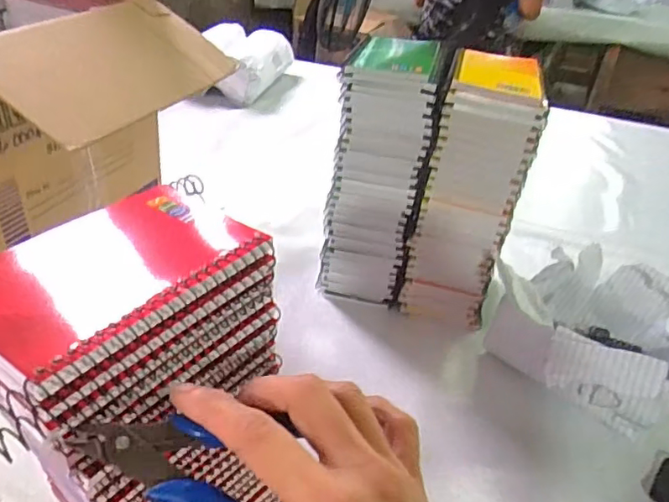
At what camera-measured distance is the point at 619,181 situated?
1.05 meters

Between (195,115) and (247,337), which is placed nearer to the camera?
(247,337)

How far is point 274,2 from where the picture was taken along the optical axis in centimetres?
244.3

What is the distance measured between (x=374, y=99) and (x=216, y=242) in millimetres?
316

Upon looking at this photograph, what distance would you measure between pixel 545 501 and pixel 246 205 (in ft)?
1.76

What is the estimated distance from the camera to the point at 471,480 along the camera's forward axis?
50.3cm

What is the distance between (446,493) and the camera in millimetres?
495

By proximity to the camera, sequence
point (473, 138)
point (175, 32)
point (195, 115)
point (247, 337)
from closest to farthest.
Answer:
point (247, 337) → point (473, 138) → point (175, 32) → point (195, 115)

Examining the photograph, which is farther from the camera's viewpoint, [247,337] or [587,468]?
[587,468]

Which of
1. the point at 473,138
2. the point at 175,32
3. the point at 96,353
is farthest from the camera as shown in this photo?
the point at 175,32

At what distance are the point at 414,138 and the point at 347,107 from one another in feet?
0.24

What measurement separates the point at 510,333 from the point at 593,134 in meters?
0.84

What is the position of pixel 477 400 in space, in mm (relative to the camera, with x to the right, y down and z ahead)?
(145, 154, 580)

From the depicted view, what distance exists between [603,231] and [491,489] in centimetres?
51.9

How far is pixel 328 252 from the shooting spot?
0.67 metres

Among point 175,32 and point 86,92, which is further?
point 175,32

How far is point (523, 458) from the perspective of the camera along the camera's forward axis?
20.76 inches

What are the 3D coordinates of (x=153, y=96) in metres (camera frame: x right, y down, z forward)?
(-0.174, -0.148, 0.532)

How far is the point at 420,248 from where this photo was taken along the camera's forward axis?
63.4 cm

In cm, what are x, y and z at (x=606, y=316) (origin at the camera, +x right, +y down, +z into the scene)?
(30.3, 7.4, 64.5)

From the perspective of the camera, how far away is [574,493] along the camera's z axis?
50.1cm

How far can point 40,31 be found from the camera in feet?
1.68

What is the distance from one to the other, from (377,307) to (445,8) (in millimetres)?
1653
